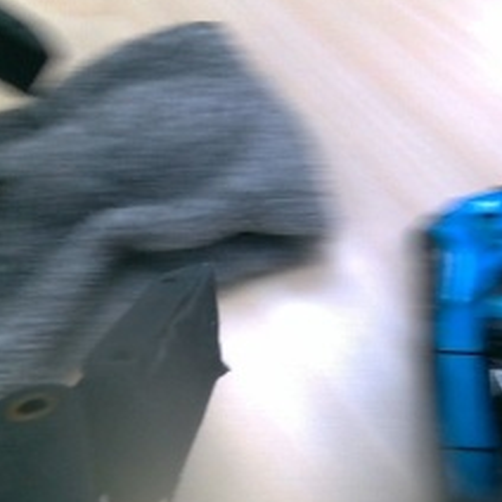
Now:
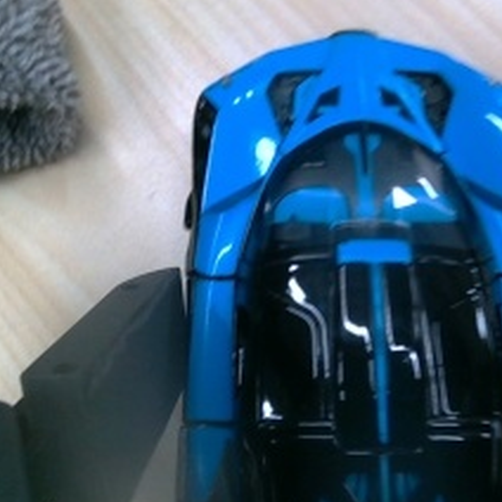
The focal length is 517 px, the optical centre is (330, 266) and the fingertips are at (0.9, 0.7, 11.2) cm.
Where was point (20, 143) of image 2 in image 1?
[289, 254]
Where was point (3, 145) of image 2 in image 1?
[279, 255]
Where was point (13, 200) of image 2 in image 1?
[280, 289]
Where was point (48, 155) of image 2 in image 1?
[303, 261]
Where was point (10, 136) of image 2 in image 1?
[284, 249]
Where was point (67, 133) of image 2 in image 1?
[321, 248]
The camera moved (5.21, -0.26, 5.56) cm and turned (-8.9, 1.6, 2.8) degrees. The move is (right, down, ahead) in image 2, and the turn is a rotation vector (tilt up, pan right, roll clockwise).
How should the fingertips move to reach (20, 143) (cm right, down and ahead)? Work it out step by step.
In image 1: (289, 254)
Lens distortion: small
Corrected for the turn = (289, 254) rotated by (8.9, -1.6, -2.8) degrees = (271, 175)
Disparity in x = 271 - 20 = 251 px
Pixels from centre = 271 - 330 = -59 px
Depth = (focal length · move right - pixels from centre · move ahead) / disparity = (517 · 5.21 - (-59) · 5.56) / 251 = (2693.57 - (-328.04)) / 251 = 3021.61 / 251 = 12.0 cm
Right of the camera = (x - centre x) · depth / focal length = (20 - 330) · 12.0 / 517 = -7.2 cm
Down from the camera = (y - centre y) · depth / focal length = (143 - 266) · 12.0 / 517 = -2.9 cm
Offset = (right, down, depth) - fingertips = (-7.2, -2.9, 12.0) - (0.9, 0.7, 11.2) = (-8.1, -3.6, 0.8) cm
Is that point where the fingertips would close? no
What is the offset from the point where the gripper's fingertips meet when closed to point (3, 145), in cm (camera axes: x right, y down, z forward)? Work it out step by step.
In image 1: (279, 255)
Lens distortion: small
Corrected for the turn = (279, 255) rotated by (8.9, -1.6, -2.8) degrees = (261, 177)
Disparity in x = 261 - 3 = 258 px
Pixels from centre = 261 - 330 = -69 px
Depth = (focal length · move right - pixels from centre · move ahead) / disparity = (517 · 5.21 - (-69) · 5.56) / 258 = (2693.57 - (-383.64)) / 258 = 3077.21 / 258 = 11.9 cm
Right of the camera = (x - centre x) · depth / focal length = (3 - 330) · 11.9 / 517 = -7.5 cm
Down from the camera = (y - centre y) · depth / focal length = (145 - 266) · 11.9 / 517 = -2.8 cm
Offset = (right, down, depth) - fingertips = (-7.5, -2.8, 11.9) - (0.9, 0.7, 11.2) = (-8.4, -3.5, 0.7) cm
Is that point where the fingertips would close? no
